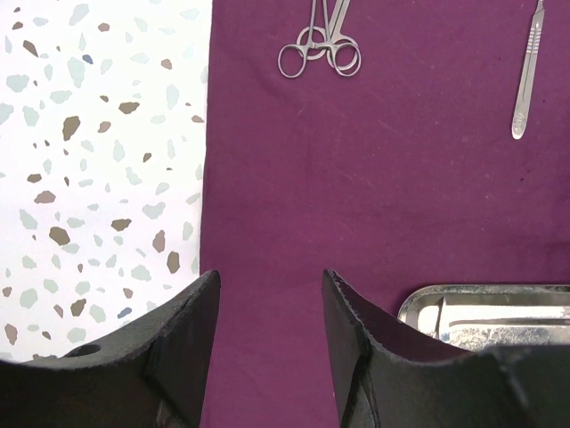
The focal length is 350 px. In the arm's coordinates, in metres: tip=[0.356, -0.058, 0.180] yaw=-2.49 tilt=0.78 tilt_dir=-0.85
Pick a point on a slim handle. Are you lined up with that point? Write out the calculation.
Slim handle: at (527, 76)
Spot straight below the gripper: (292, 233)
Error right in the picture: about 0.201 m
Error up in the picture: about 0.136 m
Picture right, in the arm's axes = (cos(yaw), sin(yaw)) = (cos(-2.49), sin(-2.49)) = (-0.795, -0.606)
Picture up, in the arm's axes = (-sin(yaw), cos(yaw)) = (0.606, -0.795)
Move = error right * picture right + error up * picture up = 0.201 * (-0.795, -0.606) + 0.136 * (0.606, -0.795) = (-0.077, -0.230) m
Goal = tip + move = (0.356, -0.058) + (-0.077, -0.230) = (0.279, -0.288) m
Length of the move = sqrt((-0.077)^2 + (-0.230)^2) = 0.243 m
Lined up (within 0.02 m)? 0.243 >= 0.02, so no
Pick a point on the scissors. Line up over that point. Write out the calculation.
Scissors: at (328, 31)
Spot straight below the gripper: (292, 233)
Error right in the picture: about 0.031 m
Error up in the picture: about 0.174 m
Picture right, in the arm's axes = (cos(yaw), sin(yaw)) = (cos(-2.49), sin(-2.49)) = (-0.795, -0.606)
Picture up, in the arm's axes = (-sin(yaw), cos(yaw)) = (0.606, -0.795)
Move = error right * picture right + error up * picture up = 0.031 * (-0.795, -0.606) + 0.174 * (0.606, -0.795) = (0.081, -0.157) m
Goal = tip + move = (0.356, -0.058) + (0.081, -0.157) = (0.437, -0.215) m
Length of the move = sqrt(0.081^2 + (-0.157)^2) = 0.177 m
Lined up before moving (within 0.02 m)? 0.177 >= 0.02, so no
